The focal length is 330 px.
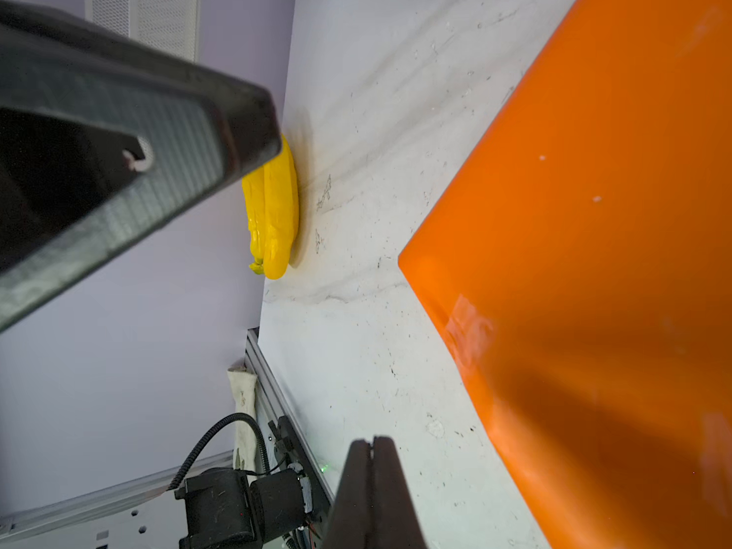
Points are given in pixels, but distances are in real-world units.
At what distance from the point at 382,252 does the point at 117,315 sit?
48.2 cm

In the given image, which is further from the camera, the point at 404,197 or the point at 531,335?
the point at 404,197

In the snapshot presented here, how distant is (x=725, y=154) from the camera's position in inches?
2.66

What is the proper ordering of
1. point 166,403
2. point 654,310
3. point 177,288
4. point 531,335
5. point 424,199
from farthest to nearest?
point 166,403 → point 177,288 → point 424,199 → point 531,335 → point 654,310

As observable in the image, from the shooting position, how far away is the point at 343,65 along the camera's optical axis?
13.72 inches

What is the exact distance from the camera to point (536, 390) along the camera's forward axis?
3.94 inches

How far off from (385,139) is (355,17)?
13.8cm

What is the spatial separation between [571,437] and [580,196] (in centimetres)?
6.2

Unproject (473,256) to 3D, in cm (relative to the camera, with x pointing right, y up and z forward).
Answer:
(3.8, 0.6, 11.9)

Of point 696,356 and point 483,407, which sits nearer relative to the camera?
point 696,356

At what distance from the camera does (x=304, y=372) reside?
17.42 inches

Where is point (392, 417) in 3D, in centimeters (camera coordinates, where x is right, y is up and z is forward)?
(2.3, -11.6, 29.3)

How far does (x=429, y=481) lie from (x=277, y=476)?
232 millimetres

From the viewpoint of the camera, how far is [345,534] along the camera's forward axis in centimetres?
6.4

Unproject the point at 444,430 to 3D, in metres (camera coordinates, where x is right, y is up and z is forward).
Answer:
(0.057, -0.105, 0.243)

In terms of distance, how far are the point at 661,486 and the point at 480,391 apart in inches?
1.90

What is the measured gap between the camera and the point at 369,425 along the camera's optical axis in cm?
32.2

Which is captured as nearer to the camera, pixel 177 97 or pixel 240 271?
pixel 177 97

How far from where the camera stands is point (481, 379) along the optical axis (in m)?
0.115

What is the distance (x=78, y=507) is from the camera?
59.7cm

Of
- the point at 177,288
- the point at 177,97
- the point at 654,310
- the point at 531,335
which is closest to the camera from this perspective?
the point at 177,97

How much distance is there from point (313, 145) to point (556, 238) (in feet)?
1.198

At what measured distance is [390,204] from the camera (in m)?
0.289
